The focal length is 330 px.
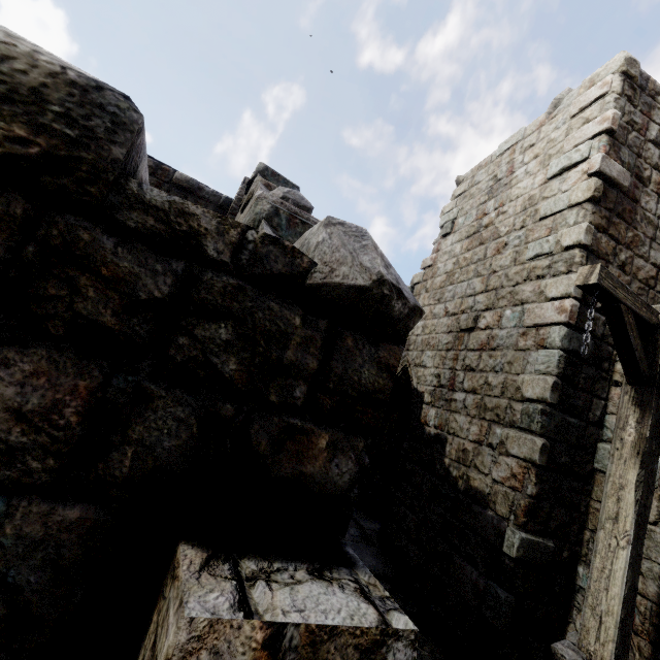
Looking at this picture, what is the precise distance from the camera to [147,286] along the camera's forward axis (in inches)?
48.4

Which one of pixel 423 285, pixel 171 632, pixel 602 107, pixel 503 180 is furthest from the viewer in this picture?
pixel 423 285

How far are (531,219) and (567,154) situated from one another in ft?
3.85

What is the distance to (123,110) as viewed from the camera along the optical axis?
1140mm

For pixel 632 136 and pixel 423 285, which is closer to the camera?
pixel 632 136

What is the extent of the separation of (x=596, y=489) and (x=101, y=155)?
6451 mm

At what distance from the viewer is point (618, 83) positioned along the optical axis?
5.56 m

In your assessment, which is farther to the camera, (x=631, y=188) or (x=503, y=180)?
(x=503, y=180)

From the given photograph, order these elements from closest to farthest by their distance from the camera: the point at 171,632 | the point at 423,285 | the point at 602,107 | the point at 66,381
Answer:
the point at 171,632
the point at 66,381
the point at 602,107
the point at 423,285

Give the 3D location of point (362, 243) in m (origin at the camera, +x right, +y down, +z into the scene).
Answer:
(0.16, -0.43, 1.63)

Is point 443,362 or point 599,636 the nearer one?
point 599,636

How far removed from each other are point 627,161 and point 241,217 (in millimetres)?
6425

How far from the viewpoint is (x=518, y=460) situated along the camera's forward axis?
471 centimetres

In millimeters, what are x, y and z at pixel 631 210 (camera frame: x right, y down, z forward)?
(4952, -1956, 5418)

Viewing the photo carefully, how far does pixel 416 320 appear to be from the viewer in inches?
69.7

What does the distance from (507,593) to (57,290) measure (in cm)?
567

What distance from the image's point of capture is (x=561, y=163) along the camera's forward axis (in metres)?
5.93

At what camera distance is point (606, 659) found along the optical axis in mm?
2990

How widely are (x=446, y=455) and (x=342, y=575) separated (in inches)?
213

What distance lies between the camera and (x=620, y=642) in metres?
3.01

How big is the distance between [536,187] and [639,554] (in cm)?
599

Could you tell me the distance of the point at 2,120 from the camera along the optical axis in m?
1.00

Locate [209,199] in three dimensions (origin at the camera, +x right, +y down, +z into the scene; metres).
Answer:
(-3.72, -4.04, 10.23)
